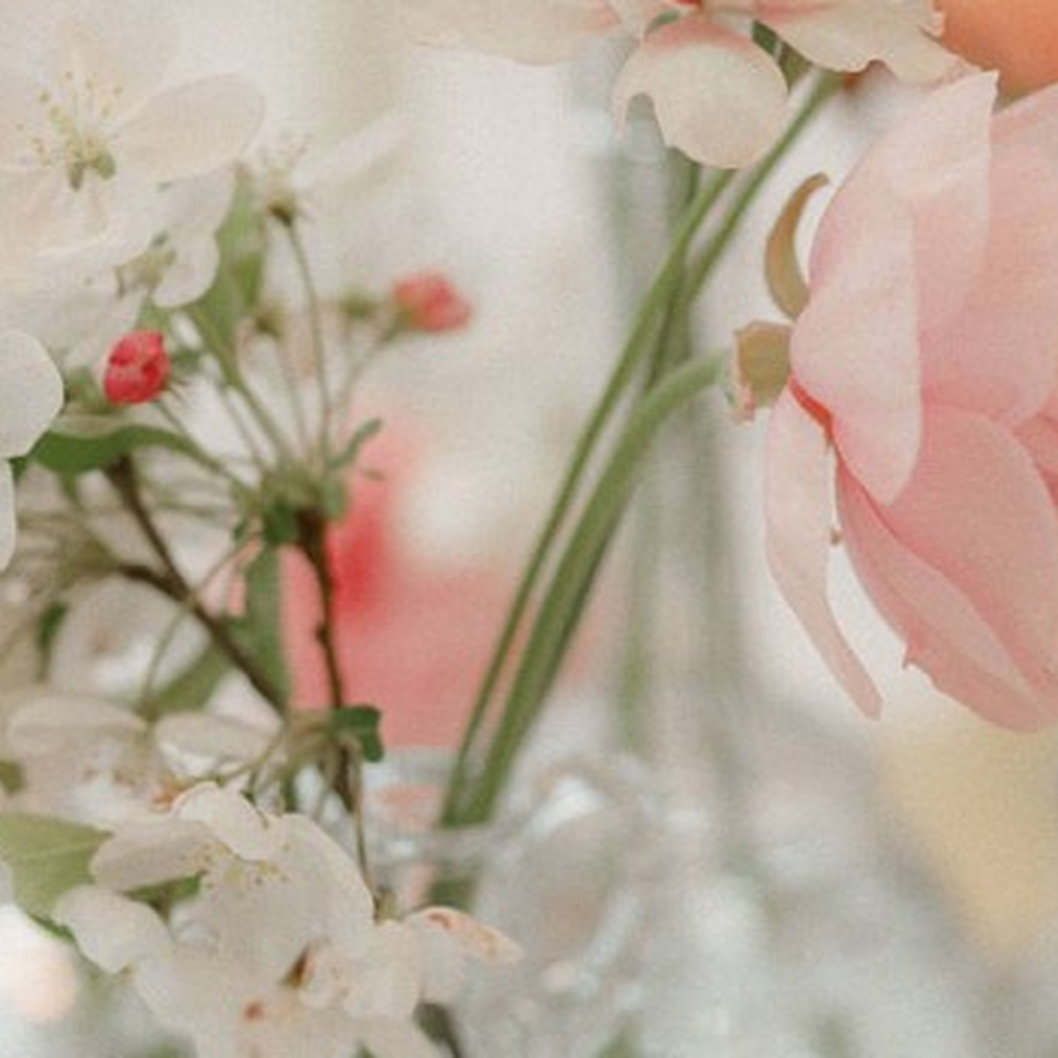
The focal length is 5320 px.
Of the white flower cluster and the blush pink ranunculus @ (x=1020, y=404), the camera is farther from the white flower cluster.
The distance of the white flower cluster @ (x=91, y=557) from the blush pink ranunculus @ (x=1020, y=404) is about 143 millimetres.
